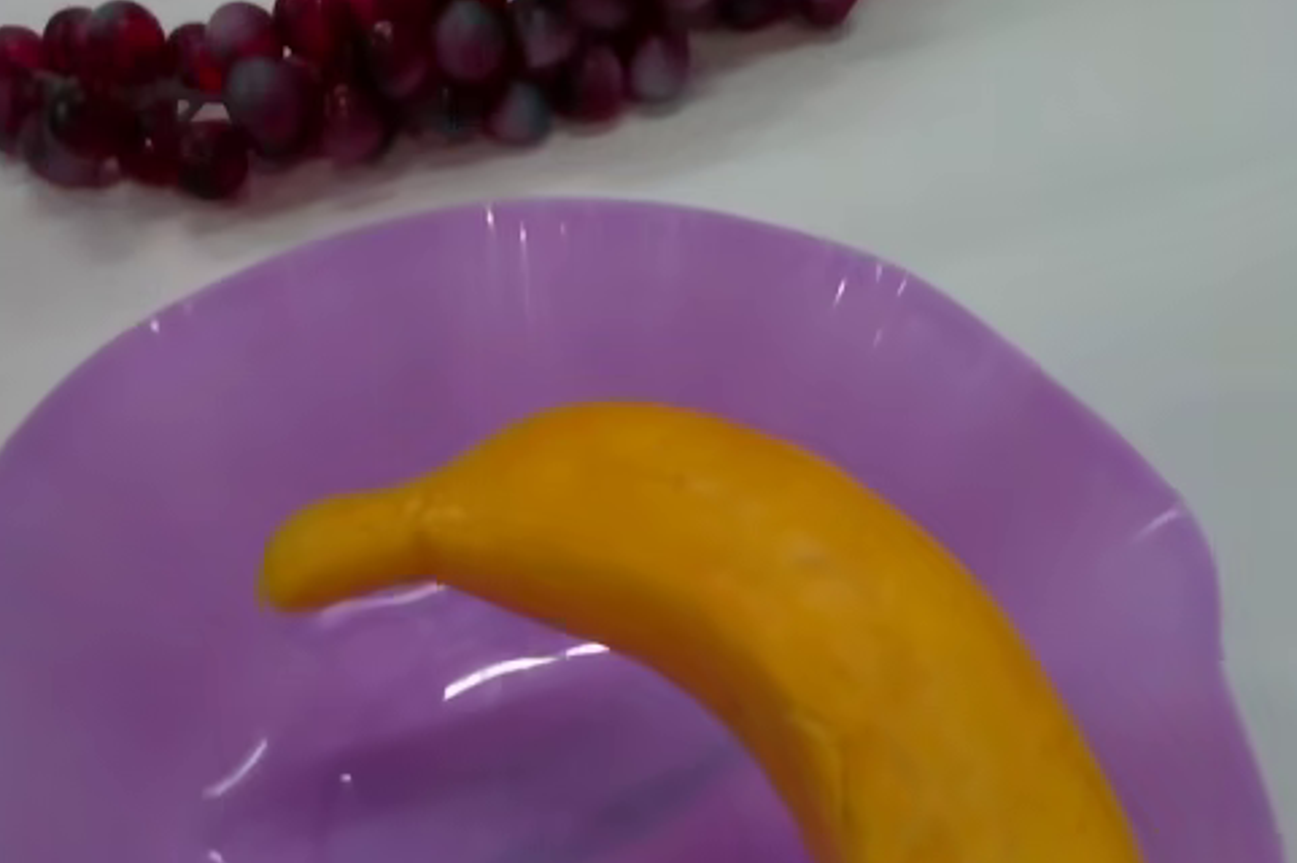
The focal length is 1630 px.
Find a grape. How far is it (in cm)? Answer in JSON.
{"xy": [470, 41], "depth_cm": 40.1}
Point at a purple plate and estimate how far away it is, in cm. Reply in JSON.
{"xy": [184, 842], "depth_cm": 28.2}
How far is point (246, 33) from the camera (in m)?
0.40
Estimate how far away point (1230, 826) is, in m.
0.24
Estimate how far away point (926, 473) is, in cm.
30.4
